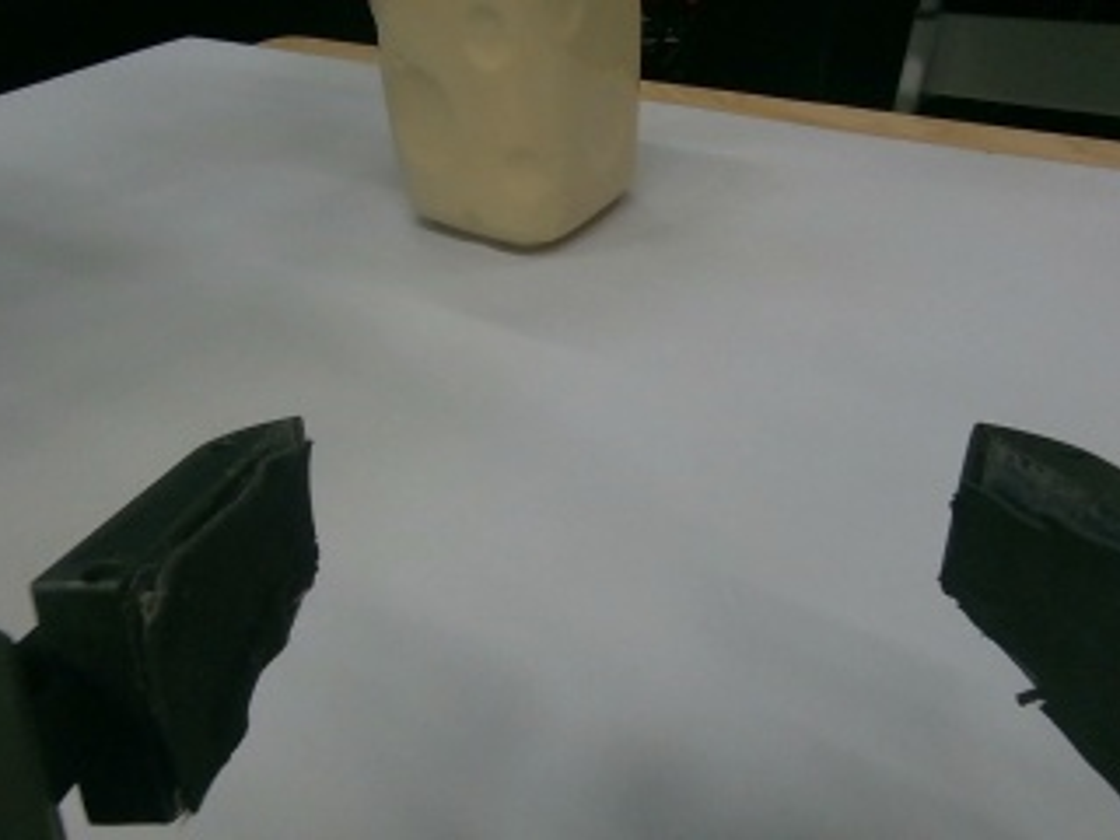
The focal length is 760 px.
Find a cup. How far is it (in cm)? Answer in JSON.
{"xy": [519, 113], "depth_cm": 26.6}
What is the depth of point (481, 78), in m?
0.26
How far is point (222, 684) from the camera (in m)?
0.07
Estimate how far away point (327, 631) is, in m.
0.17
